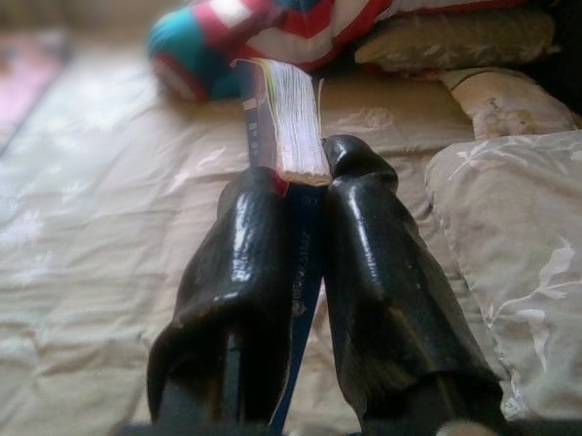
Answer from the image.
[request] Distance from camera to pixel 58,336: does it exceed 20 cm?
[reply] yes
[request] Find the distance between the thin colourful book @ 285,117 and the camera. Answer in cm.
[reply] Maybe 9.8 cm.
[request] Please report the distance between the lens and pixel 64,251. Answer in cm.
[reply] Estimated at 59.0 cm.
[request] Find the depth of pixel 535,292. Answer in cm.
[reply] Its depth is about 38.1 cm.
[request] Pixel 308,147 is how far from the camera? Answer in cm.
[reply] 9.0 cm, roughly.
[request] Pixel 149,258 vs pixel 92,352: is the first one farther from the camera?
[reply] yes
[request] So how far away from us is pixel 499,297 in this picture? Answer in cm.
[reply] The camera is 41.1 cm from pixel 499,297.
